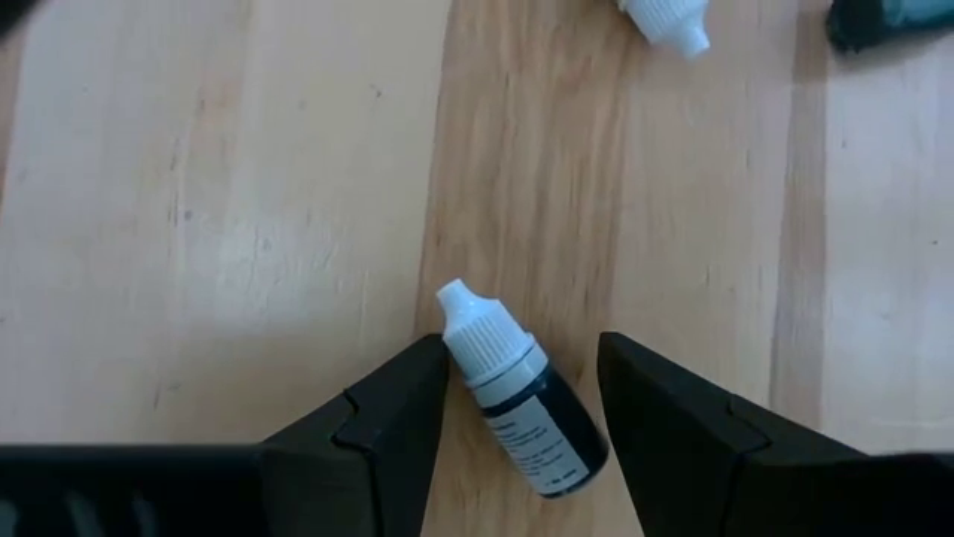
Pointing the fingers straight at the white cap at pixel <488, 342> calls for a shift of 9 mm left and 12 mm up.
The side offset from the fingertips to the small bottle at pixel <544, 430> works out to 2 mm right.
